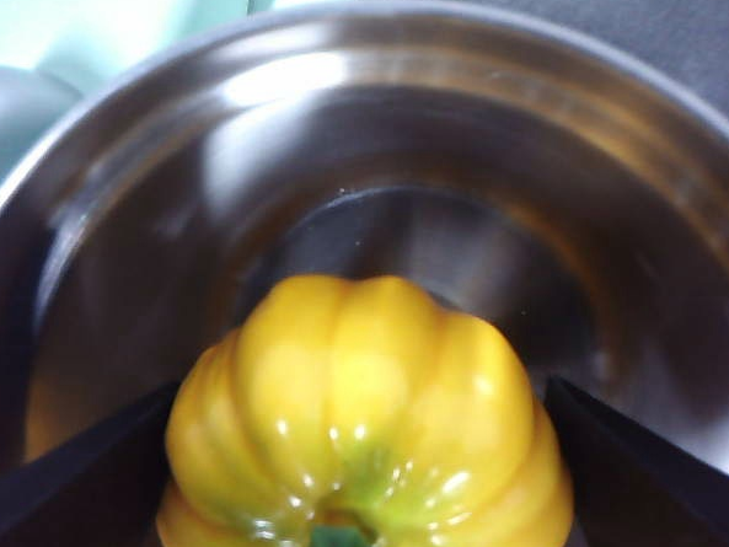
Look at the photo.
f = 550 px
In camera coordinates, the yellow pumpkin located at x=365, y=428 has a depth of 8.6 cm.
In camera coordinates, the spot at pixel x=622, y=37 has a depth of 20.6 cm.
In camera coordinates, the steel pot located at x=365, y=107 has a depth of 12.4 cm.
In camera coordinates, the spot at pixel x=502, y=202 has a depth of 15.2 cm.
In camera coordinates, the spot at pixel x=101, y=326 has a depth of 12.6 cm.
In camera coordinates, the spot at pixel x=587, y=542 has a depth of 10.9 cm.
